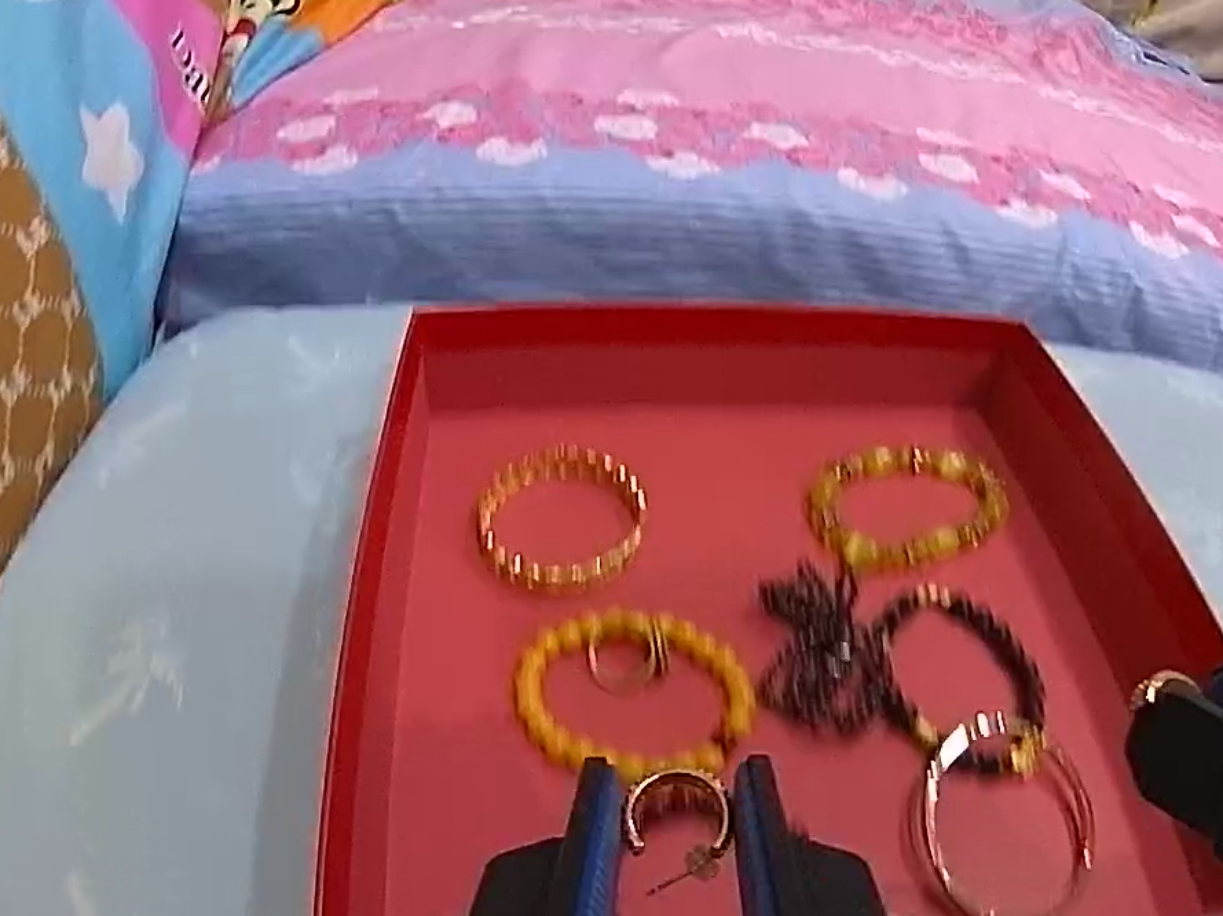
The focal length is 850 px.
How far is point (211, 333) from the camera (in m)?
0.35
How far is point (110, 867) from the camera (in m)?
0.19
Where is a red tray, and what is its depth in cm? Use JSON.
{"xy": [729, 409], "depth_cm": 33.0}
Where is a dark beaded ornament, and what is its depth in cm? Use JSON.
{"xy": [821, 682], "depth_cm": 24.5}
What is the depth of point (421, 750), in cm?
22.5
